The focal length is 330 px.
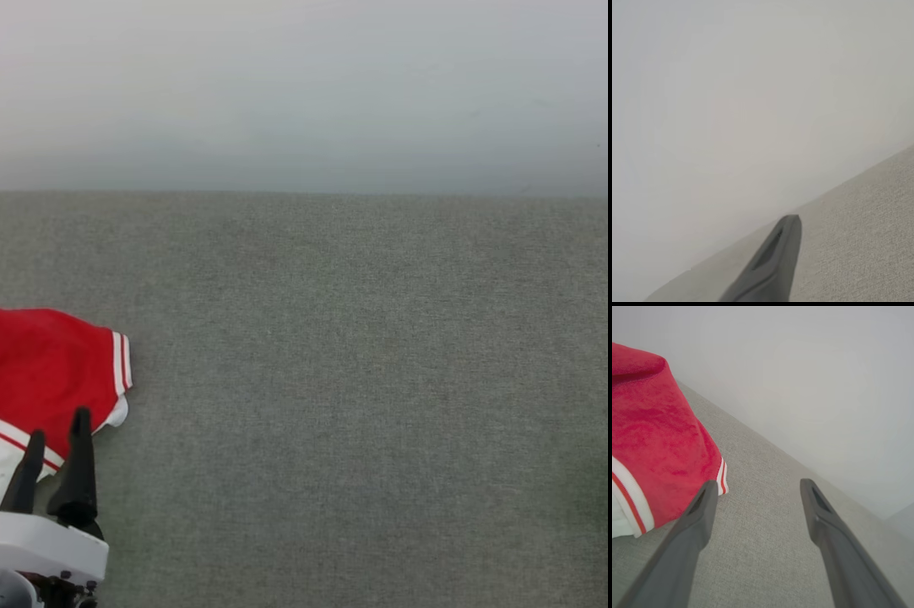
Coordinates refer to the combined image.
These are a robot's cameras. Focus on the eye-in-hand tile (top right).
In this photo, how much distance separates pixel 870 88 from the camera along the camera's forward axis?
1.664 feet

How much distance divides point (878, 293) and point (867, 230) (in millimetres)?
73

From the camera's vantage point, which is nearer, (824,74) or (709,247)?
(824,74)

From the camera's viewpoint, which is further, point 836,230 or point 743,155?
point 743,155

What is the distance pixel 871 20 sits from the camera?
0.461 meters

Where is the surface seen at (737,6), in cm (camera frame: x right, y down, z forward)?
(-3.4, -20.5, 51.0)

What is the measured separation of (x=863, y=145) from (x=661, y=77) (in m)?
0.342

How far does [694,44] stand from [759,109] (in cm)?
13.3

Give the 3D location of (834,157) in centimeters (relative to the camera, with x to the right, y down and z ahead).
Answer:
(12.2, 1.1, 58.4)

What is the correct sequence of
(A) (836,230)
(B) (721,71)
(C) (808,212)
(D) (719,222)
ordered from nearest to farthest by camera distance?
(A) (836,230) < (C) (808,212) < (B) (721,71) < (D) (719,222)

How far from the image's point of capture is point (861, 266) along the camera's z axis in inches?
10.62

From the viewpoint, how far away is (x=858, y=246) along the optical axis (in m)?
0.294

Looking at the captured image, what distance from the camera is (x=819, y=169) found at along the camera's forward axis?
60.4cm

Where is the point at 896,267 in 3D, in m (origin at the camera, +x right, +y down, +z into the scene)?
(0.100, 0.091, 0.238)

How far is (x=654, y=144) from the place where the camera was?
26.42 inches

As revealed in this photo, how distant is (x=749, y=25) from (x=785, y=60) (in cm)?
6.8

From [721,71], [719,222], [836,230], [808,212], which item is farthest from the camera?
[719,222]

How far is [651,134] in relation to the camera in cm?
66.4

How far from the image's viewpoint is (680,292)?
0.562 m

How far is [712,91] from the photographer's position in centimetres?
58.7

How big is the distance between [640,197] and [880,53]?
0.543m

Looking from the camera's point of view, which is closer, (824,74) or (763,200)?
(824,74)

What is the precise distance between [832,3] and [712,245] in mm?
548
